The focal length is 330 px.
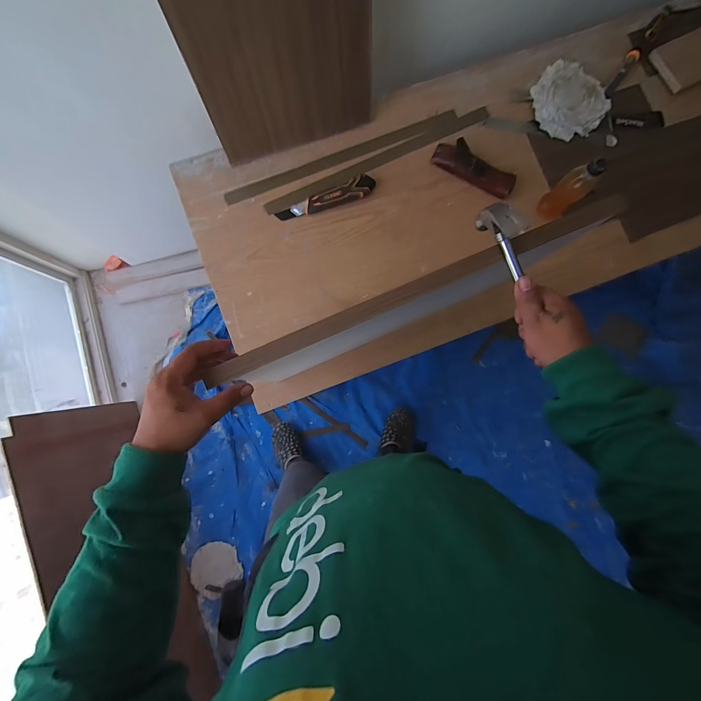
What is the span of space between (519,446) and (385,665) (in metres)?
1.283

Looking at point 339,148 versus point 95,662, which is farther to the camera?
point 339,148

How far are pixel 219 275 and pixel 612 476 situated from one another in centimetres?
73.6

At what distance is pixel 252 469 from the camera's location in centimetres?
128.5

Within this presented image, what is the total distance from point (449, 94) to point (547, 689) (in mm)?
1019

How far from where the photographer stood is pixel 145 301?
134.2cm

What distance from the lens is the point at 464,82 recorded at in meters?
0.817

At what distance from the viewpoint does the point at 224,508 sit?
1263 millimetres

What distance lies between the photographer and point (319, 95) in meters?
0.694

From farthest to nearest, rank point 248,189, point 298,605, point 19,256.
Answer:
point 19,256 → point 248,189 → point 298,605

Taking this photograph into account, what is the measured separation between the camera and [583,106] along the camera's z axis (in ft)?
2.577

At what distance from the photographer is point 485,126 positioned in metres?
0.792

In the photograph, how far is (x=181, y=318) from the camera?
1.337 metres

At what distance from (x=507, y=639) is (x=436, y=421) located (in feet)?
4.011

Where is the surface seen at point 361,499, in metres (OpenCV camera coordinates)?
(0.010, 0.137, 0.305)

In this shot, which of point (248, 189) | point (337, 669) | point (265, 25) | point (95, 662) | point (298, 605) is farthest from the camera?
point (248, 189)

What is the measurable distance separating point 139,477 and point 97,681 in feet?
0.480

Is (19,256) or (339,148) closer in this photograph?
(339,148)

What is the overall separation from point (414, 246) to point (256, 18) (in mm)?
490

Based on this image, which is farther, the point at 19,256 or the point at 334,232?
the point at 19,256

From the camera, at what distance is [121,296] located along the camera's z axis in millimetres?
1336

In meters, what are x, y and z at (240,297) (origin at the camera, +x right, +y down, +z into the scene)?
(-0.241, -0.116, 0.729)

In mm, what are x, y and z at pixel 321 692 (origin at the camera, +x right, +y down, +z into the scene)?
(-14, 166, 162)
